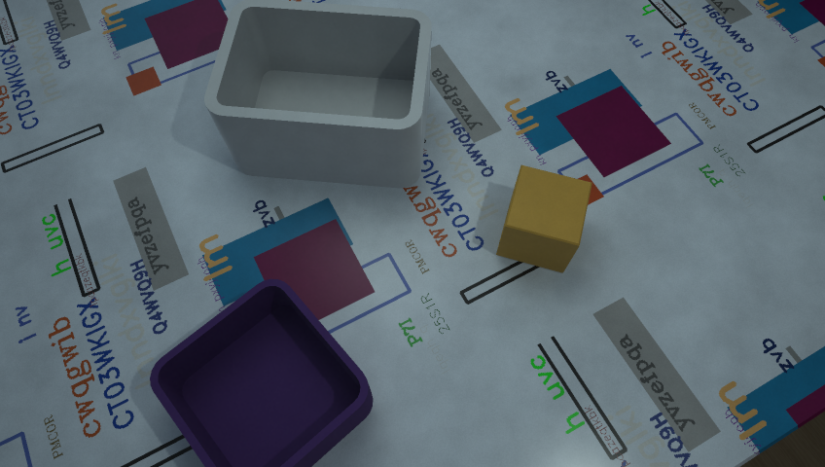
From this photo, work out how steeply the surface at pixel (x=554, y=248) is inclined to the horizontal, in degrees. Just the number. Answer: 90
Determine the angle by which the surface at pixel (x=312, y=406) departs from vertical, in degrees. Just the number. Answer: 90
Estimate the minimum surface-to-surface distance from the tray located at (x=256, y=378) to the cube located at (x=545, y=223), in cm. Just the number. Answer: 12.3
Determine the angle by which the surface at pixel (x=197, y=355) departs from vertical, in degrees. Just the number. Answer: 0
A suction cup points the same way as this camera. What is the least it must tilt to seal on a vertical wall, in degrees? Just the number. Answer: 65
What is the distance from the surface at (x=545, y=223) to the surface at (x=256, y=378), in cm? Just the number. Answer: 20.5
